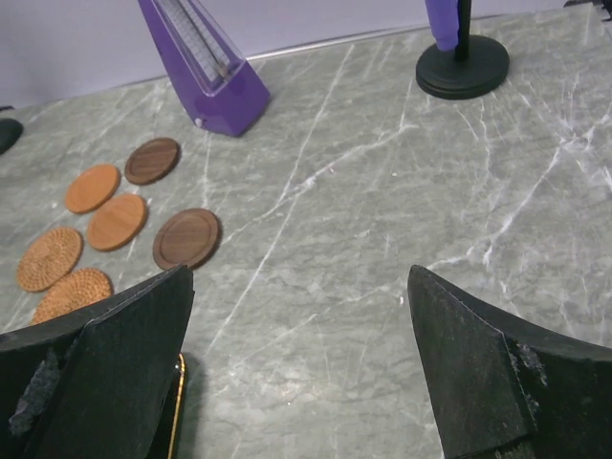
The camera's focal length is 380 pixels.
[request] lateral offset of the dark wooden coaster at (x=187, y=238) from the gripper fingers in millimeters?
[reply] left 149
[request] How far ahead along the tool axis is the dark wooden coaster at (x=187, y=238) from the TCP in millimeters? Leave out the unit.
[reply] 199
